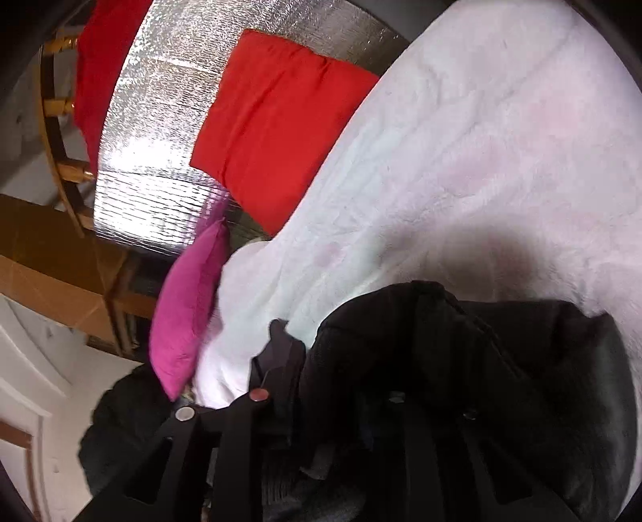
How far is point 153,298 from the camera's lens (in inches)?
28.54

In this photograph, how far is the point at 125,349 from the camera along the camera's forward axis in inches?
31.39

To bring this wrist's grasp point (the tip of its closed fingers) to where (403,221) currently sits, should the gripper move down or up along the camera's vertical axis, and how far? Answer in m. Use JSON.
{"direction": "up", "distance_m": 0.089}

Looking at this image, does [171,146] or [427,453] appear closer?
[427,453]

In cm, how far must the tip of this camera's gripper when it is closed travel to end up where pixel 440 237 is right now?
11.2

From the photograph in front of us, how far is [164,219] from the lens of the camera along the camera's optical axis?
688 millimetres

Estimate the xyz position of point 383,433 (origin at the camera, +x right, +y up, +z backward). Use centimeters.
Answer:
(1.9, -4.9, -6.7)

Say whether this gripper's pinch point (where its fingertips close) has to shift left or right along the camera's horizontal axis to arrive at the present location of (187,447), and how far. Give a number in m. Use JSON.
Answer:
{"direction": "left", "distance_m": 0.040}

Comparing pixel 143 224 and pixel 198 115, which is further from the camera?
pixel 143 224

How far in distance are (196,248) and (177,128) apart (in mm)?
360

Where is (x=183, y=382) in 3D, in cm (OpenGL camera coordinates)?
(-35.5, -25.2, -51.0)

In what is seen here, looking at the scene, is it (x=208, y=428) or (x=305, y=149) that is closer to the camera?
(x=208, y=428)

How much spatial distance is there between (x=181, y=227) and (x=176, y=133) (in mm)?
327

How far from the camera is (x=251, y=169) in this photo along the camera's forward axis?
486mm

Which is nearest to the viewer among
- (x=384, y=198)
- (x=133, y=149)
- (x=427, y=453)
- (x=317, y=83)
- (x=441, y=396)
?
(x=427, y=453)

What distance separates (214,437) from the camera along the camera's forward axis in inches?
2.51

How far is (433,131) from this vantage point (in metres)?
0.19

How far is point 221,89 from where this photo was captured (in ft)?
1.42

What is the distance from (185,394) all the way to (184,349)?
0.27m

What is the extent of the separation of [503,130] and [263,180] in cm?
45.4

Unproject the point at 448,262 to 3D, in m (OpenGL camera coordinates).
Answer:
(0.084, 0.014, -0.151)

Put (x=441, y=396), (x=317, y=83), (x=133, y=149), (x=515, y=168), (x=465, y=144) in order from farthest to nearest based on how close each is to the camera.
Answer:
(x=133, y=149) → (x=317, y=83) → (x=465, y=144) → (x=515, y=168) → (x=441, y=396)

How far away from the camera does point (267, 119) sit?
1.390ft

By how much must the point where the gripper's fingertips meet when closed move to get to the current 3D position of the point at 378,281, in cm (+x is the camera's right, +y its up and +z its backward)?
(4.5, 3.7, -7.8)

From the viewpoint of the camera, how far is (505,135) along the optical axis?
12.0cm

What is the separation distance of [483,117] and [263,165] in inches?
17.00

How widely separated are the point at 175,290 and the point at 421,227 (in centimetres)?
51.2
